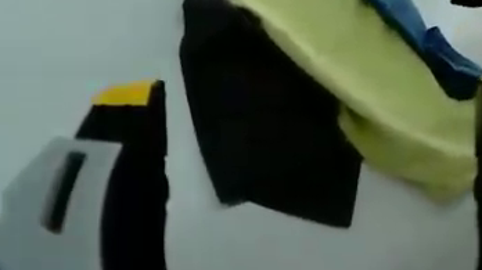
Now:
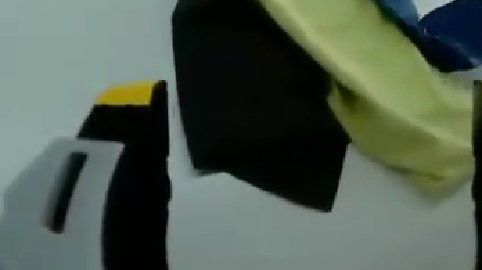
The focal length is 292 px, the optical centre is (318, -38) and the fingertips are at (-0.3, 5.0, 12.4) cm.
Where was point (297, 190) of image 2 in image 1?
[318, 212]
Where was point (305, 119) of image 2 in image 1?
[318, 144]
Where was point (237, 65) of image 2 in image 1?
[248, 97]
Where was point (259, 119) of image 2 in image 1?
[275, 148]
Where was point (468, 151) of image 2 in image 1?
[472, 157]
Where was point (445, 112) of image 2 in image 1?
[449, 122]
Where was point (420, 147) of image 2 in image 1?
[428, 160]
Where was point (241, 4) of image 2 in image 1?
[245, 34]
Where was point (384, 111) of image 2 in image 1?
[392, 130]
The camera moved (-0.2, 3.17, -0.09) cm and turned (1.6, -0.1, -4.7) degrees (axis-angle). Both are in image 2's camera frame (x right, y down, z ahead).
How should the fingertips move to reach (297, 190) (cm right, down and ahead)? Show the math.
In image 1: (318, 212)
Lens distortion: too large to triangulate
Depth by eye ≈ 15.0 cm
Right of the camera ≈ -1.4 cm
Down from the camera ≈ 15.2 cm
Offset = (right, down, depth) - fingertips = (-1.4, 15.2, 15.0) - (-0.3, 5.0, 12.4) = (-1.1, 10.2, 2.6) cm
Between the fingers? no
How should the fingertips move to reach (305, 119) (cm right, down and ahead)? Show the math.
In image 1: (318, 144)
Lens distortion: too large to triangulate
Depth by eye ≈ 20.1 cm
Right of the camera ≈ -1.0 cm
Down from the camera ≈ 12.1 cm
Offset = (right, down, depth) - fingertips = (-1.0, 12.1, 20.1) - (-0.3, 5.0, 12.4) = (-0.7, 7.1, 7.7) cm
Between the fingers? no
